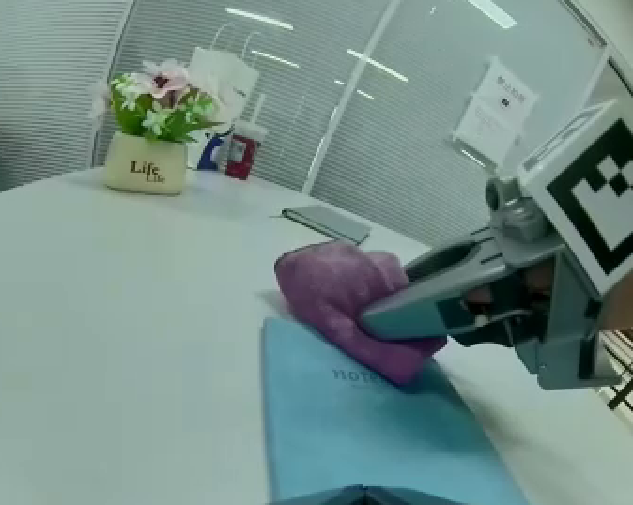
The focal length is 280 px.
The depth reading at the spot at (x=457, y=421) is 0.15 m.
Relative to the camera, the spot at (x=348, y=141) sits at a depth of 1.35 m.
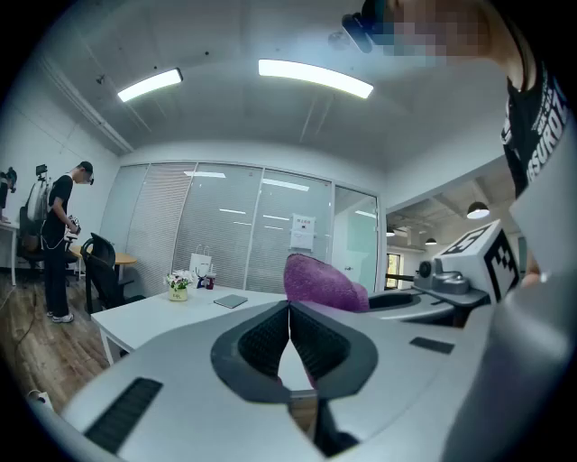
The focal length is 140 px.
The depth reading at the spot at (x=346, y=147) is 2.17 m.
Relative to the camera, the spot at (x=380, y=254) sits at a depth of 1.88 m.
